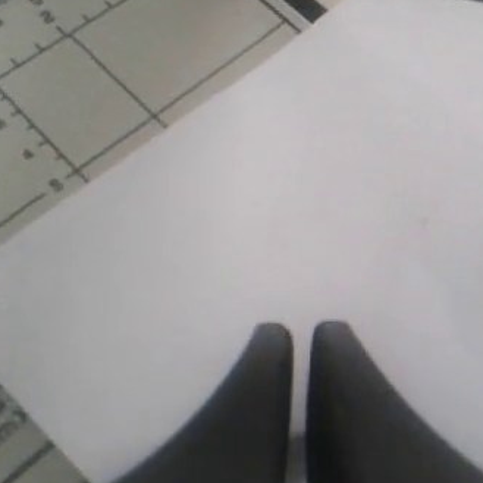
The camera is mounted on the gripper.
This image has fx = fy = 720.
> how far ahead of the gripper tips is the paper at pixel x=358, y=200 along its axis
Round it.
Approx. 5 cm.
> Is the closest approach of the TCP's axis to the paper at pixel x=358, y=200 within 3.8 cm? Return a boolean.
True
